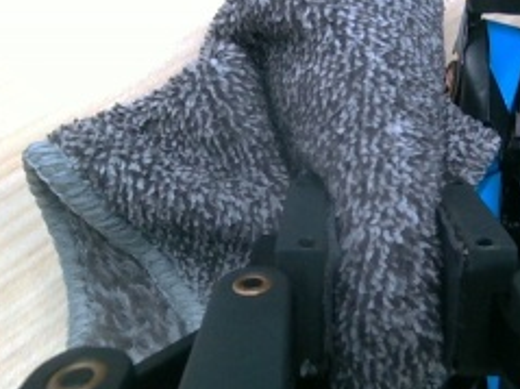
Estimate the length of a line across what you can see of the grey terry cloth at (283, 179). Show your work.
Real size ≈ 9.5 cm
Opposite edges: (29, 179), (479, 179)
Apparent size = 479 − 29 = 450 px
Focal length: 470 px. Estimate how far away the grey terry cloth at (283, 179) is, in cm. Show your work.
Distance from the camera = focal length × real size ÷ apparent size = 470 × 9.5 ÷ 450 = 9.9 cm
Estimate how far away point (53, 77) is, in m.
0.148
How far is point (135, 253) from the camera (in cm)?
10.2
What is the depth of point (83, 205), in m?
0.097
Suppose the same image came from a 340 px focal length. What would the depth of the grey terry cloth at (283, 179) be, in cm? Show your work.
Distance from the camera = focal length × real size ÷ apparent size = 340 × 9.5 ÷ 450 = 7.2 cm
